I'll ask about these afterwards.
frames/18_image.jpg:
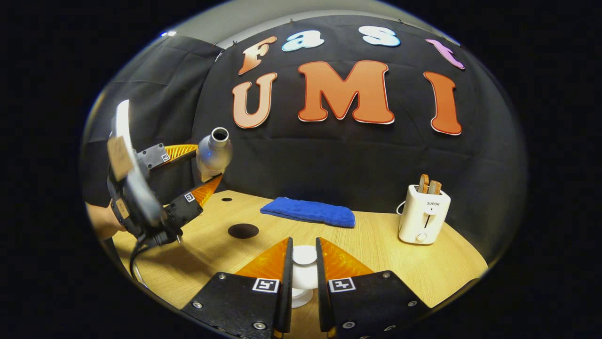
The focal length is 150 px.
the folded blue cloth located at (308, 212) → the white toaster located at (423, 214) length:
42.1cm
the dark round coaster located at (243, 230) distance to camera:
44.2cm
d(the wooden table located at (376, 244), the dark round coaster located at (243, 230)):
42.3cm
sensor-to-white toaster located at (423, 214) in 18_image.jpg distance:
28.8cm
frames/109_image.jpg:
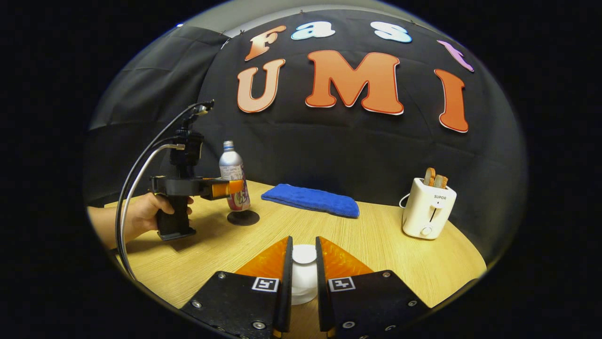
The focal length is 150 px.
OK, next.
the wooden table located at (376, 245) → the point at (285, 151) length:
56.4cm
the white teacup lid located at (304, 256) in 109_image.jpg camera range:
11.2cm
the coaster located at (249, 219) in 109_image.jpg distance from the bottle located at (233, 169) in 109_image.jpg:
20.6cm
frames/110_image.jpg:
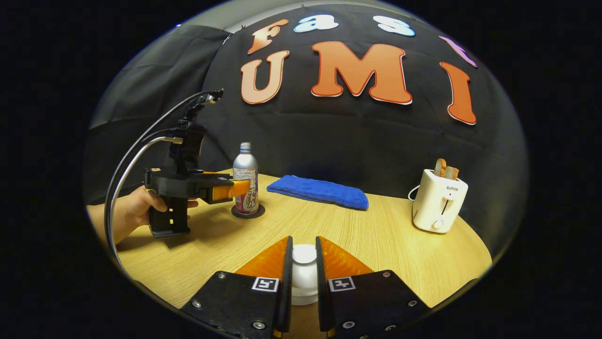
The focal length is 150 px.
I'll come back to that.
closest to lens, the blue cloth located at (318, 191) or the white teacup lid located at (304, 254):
the white teacup lid
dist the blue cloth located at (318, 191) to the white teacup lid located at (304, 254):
44.9cm
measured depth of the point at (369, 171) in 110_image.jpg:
56.3cm
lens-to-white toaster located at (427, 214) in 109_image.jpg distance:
28.2cm
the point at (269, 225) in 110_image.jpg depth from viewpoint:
36.0cm
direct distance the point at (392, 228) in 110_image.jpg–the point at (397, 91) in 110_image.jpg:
51.9cm
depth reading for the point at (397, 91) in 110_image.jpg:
38.7cm
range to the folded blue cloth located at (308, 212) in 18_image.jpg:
58.4cm
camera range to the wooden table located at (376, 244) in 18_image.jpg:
36.2cm
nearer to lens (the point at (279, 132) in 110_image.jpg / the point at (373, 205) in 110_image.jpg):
the point at (373, 205) in 110_image.jpg
